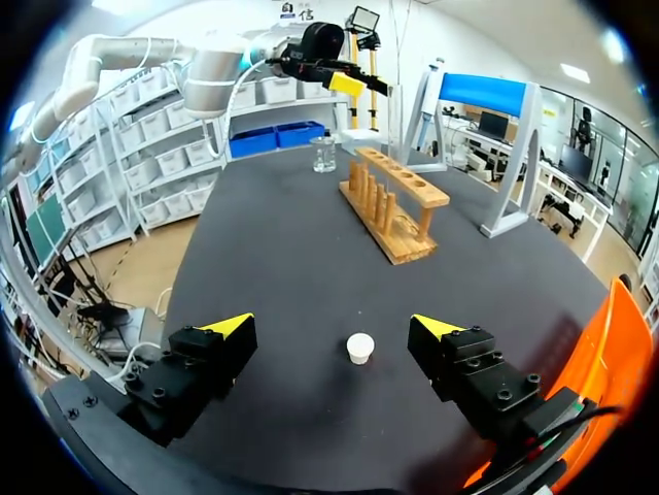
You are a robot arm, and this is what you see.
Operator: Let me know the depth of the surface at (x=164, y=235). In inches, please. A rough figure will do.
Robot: The camera is 68 inches from the surface at (x=164, y=235).
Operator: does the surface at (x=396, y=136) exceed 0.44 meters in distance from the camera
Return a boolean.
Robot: false
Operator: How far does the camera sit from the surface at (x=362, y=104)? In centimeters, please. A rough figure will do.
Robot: It's 214 centimeters away.
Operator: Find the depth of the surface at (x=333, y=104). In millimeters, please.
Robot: About 2101 millimeters from the camera.
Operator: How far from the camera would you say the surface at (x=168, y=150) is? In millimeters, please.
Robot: The surface at (x=168, y=150) sits about 1724 millimeters away.
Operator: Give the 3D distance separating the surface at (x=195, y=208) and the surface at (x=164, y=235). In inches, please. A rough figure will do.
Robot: Close to 18 inches.
